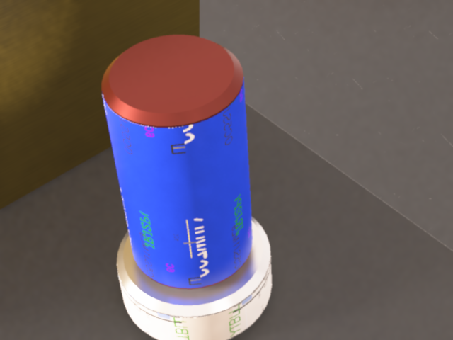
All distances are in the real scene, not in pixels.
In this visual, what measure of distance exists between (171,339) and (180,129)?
14.3cm

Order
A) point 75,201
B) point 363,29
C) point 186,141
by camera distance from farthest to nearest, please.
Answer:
1. point 363,29
2. point 75,201
3. point 186,141

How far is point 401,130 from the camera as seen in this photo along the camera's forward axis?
199.7 centimetres

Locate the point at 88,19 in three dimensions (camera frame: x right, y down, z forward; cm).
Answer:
(-7.9, -8.7, 54.2)

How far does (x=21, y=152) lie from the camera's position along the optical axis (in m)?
0.574

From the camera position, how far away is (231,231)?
475mm

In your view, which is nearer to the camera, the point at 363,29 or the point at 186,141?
the point at 186,141

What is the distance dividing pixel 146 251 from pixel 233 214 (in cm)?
5.0

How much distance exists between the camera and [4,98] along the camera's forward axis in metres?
0.536

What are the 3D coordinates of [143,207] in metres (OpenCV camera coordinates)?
(-0.040, 0.018, 0.457)

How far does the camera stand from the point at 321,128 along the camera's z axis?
2016 millimetres

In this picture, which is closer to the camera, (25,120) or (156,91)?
(156,91)

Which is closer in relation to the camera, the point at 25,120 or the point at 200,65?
the point at 200,65

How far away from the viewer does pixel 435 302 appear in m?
0.525

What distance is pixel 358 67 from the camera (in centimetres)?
215.9

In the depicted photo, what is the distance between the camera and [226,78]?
0.428m

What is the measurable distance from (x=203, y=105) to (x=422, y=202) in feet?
4.874

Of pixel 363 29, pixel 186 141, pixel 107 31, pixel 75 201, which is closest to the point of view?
pixel 186 141

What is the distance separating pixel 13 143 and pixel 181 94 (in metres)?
0.180

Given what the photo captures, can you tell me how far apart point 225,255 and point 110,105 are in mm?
107

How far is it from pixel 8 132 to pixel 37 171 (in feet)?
0.154

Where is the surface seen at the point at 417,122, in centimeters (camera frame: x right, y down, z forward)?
(41.0, -10.1, 201.2)

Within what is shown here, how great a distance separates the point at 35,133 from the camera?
22.49 inches
